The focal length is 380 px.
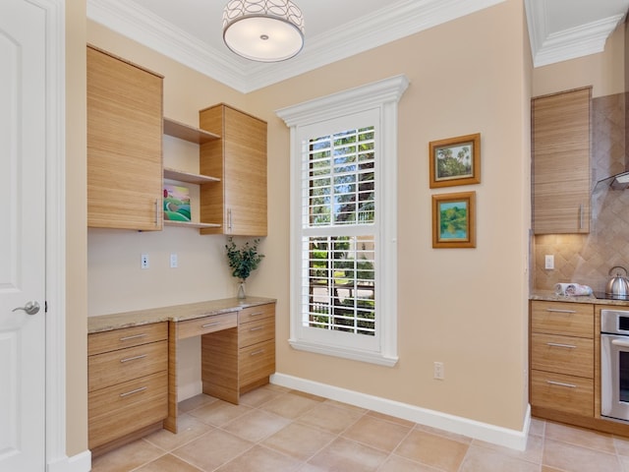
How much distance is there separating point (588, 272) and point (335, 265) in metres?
2.12

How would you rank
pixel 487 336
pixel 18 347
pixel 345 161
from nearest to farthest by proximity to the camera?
pixel 18 347, pixel 487 336, pixel 345 161

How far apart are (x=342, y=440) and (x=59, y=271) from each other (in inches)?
80.4

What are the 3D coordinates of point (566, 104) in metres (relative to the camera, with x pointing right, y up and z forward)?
(2.07, 1.08, 3.14)

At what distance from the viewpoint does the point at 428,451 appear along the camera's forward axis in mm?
2436

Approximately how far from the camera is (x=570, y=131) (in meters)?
3.12

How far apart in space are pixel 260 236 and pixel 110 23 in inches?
81.3

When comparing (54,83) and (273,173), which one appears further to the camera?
(273,173)

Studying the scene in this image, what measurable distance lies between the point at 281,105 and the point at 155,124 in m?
1.30

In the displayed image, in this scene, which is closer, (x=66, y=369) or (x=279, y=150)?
(x=66, y=369)

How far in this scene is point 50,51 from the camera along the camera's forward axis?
2.07 m

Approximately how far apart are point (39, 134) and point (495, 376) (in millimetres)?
3098

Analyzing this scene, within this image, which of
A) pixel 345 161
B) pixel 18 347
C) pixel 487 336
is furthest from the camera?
pixel 345 161

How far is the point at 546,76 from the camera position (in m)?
3.33

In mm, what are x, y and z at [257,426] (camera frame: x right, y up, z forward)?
(-413, -1389, 2795)

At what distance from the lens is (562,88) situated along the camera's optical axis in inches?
128

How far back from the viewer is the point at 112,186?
250 cm

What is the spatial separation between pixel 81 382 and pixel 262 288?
180 cm

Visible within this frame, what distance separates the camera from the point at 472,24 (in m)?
2.70

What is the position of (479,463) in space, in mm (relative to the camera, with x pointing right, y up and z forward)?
(990, -1368, 2301)

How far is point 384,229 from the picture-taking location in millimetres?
2977

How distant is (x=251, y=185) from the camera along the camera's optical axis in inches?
140

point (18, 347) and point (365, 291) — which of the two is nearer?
point (18, 347)
